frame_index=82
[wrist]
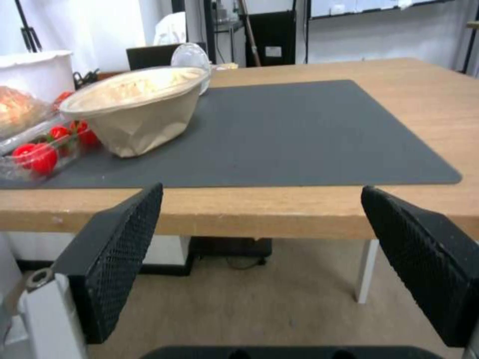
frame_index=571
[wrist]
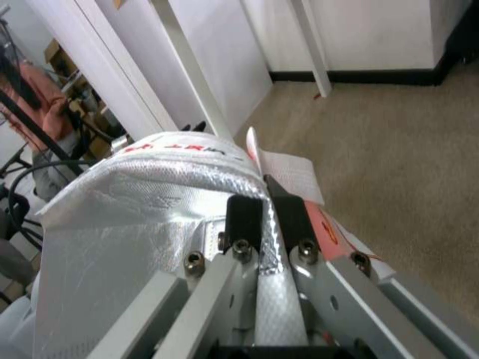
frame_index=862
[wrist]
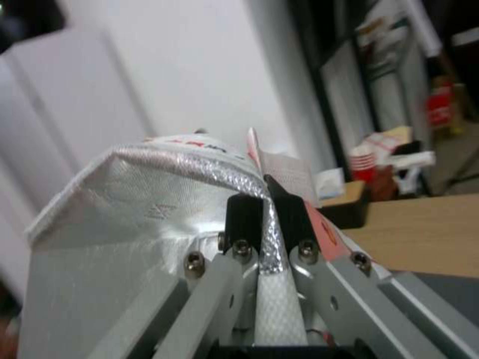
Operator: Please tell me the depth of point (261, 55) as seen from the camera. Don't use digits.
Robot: Eight hundred forty-six millimetres.
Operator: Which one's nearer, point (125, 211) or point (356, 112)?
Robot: Point (125, 211).
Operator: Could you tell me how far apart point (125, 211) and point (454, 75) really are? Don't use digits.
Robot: Two thousand seven hundred forty-nine millimetres.
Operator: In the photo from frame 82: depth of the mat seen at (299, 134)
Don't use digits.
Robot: Three hundred thirty-one millimetres.
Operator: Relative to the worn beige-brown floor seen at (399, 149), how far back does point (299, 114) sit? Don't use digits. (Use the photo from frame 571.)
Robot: Four hundred twenty-seven millimetres.
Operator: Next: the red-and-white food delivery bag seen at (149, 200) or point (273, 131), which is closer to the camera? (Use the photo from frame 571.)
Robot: The red-and-white food delivery bag seen at (149, 200).
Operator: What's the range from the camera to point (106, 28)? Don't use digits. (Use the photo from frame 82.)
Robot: Seven hundred seventy-five millimetres.
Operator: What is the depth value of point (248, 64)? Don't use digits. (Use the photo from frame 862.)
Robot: Eight hundred sixty-three millimetres.
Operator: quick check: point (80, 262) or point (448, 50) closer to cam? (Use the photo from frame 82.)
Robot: Point (80, 262).
